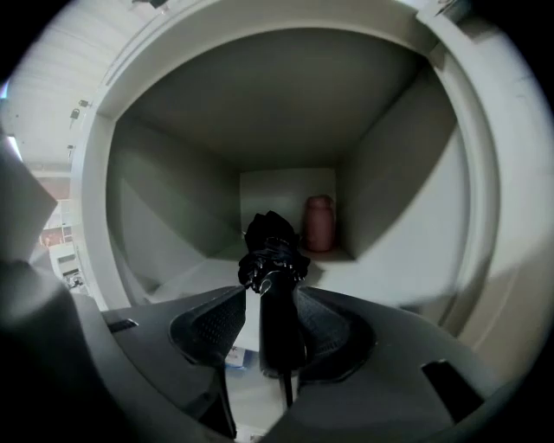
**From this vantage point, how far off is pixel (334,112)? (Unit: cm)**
13.6 centimeters.

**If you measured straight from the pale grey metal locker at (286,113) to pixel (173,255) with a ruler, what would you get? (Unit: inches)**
10.9 inches.

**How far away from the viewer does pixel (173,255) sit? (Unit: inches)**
7.1 inches.

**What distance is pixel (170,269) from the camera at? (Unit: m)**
0.172 meters.

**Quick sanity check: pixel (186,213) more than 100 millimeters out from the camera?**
Yep.

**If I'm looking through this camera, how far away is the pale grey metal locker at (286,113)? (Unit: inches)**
5.7 inches.

